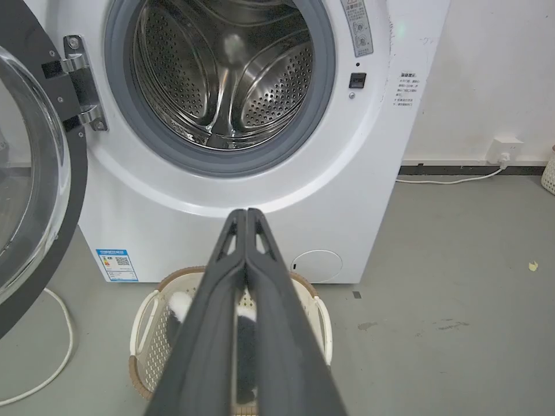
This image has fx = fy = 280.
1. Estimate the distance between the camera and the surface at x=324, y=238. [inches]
23.3 inches
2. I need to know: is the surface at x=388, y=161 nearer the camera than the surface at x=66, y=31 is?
No
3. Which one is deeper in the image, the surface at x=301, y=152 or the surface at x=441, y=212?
The surface at x=441, y=212
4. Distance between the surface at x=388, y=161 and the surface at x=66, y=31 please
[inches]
20.9 inches
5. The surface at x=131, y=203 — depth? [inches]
20.2 inches
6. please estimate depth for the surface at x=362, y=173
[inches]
19.8 inches
